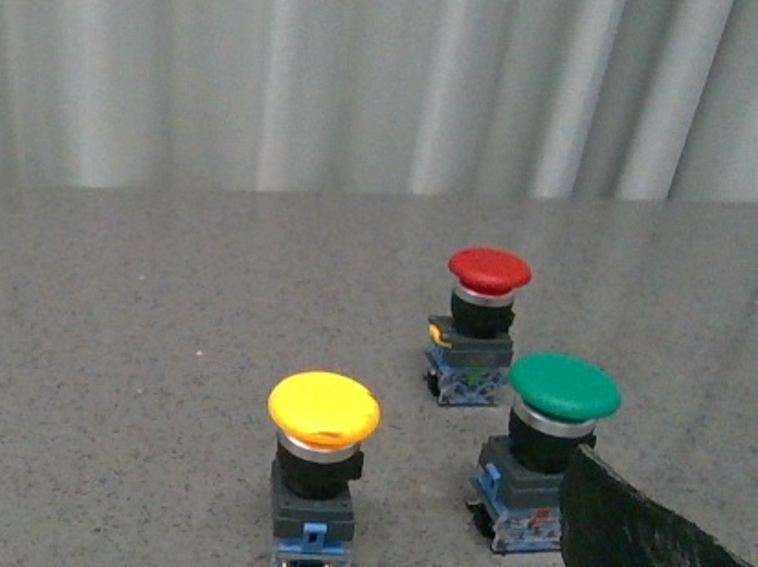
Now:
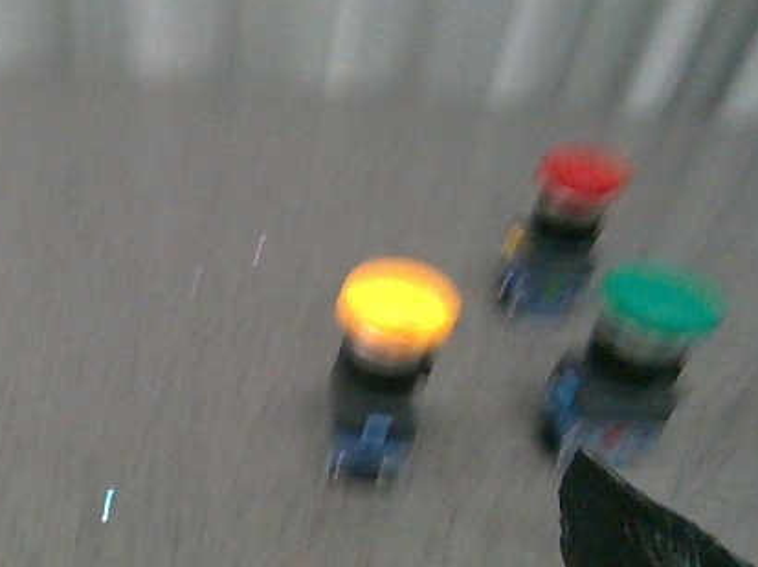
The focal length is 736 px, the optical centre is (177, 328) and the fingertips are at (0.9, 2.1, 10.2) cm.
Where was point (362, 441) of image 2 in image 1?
[301, 548]
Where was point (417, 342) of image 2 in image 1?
[343, 447]
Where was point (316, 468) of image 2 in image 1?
out of view
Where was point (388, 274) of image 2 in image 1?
[311, 384]
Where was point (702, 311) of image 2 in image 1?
[604, 397]
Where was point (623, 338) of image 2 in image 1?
[534, 429]
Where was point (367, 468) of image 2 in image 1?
out of view
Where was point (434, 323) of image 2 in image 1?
[356, 429]
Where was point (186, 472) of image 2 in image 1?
out of view
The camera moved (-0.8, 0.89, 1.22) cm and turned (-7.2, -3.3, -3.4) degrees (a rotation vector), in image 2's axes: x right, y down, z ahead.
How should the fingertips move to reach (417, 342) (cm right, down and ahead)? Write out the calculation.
Match in image 1: (343, 447)
Lens distortion: small
With the camera's turn undone = (343, 447) rotated by (7.2, 3.3, 3.4) degrees = (381, 365)
Shift in x = 381 − 417 = -36 px
Pixels from centre = 381 − 177 = 204 px
Depth = (focal length × move right − pixels from centre × move ahead) / shift = (736 × (-0.8) − 204 × 1.22) / (-36) = (-588.8 − 248.88) / (-36) = -837.68 / (-36) = 23.3 cm
Right of the camera = (x − centre x) × depth / focal length = (417 − 177) × 23.3 / 736 = 7.6 cm
Down from the camera = (y − centre y) × depth / focal length = (342 − 328) × 23.3 / 736 = 0.4 cm
Offset = (right, down, depth) − fingertips = (7.6, 0.4, 23.3) − (0.9, 2.1, 10.2) = (6.7, -1.7, 13.1) cm
Is that point where the fingertips would close? no
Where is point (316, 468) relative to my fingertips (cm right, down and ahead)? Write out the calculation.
Match in image 1: out of view, so can't triangulate
Estimated depth ≈ 28.0 cm
Right of the camera = (x − centre x) × depth / focal length = (316 − 177) × 28.0 / 736 = 5.3 cm
Down from the camera = (y − centre y) × depth / focal length = (468 − 328) × 28.0 / 736 = 5.3 cm
Offset = (right, down, depth) − fingertips = (5.3, 5.3, 28.0) − (0.9, 2.1, 10.2) = (4.4, 3.2, 17.8) cm
Is that point where the fingertips would close? no
